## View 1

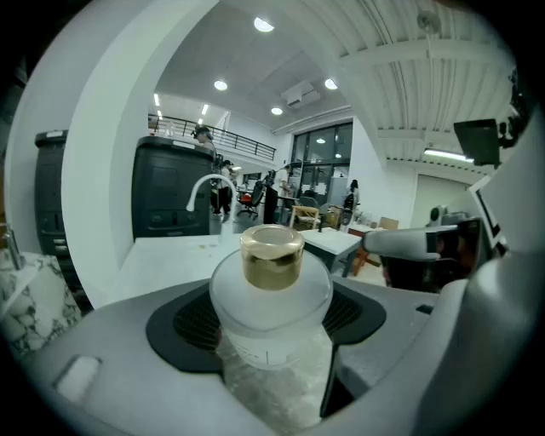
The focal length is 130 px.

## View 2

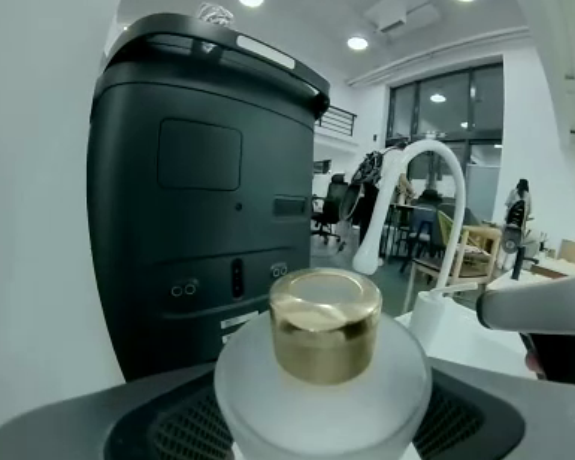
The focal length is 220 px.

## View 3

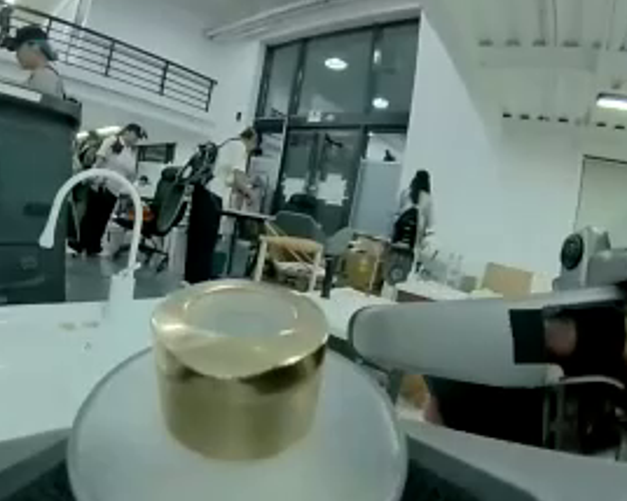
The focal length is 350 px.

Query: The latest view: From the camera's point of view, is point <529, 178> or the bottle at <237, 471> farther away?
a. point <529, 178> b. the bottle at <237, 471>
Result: a
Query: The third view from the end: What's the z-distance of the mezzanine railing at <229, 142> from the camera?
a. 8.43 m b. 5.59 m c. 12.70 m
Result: b
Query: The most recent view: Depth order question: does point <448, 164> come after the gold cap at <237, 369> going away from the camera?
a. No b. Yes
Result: b
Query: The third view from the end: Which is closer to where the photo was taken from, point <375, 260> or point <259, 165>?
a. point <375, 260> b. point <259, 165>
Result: a
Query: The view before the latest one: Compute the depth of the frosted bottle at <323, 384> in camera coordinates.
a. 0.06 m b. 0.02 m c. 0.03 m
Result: a
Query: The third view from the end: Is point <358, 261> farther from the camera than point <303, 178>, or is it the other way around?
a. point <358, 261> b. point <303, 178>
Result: b
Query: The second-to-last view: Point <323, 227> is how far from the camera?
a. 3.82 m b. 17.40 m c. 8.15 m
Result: a
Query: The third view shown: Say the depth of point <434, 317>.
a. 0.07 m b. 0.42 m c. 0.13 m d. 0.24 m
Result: c
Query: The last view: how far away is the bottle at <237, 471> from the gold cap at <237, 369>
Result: 0.03 m
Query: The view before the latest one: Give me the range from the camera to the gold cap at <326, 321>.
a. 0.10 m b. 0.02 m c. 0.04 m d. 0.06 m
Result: d
